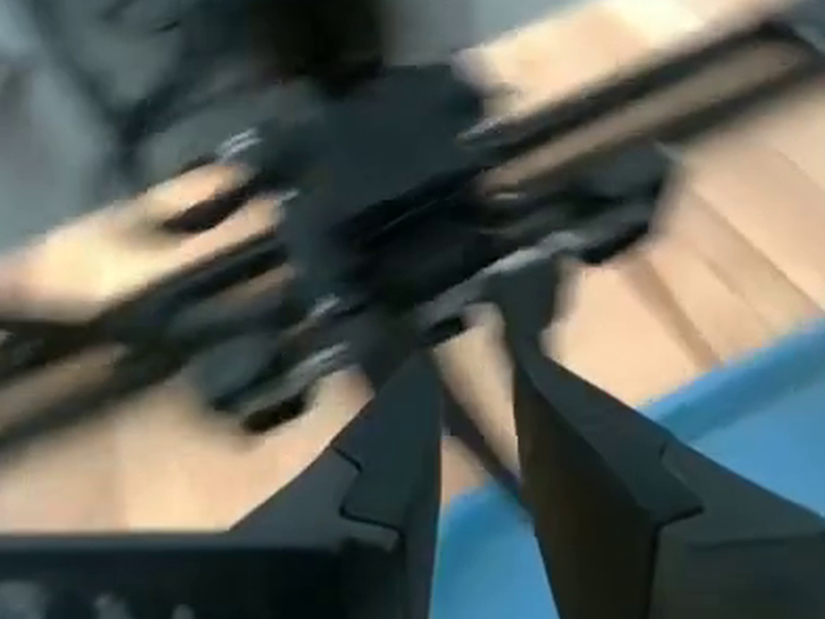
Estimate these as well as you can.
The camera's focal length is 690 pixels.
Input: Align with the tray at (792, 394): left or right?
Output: Right
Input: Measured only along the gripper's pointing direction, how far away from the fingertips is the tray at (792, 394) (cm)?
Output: 21.1 cm
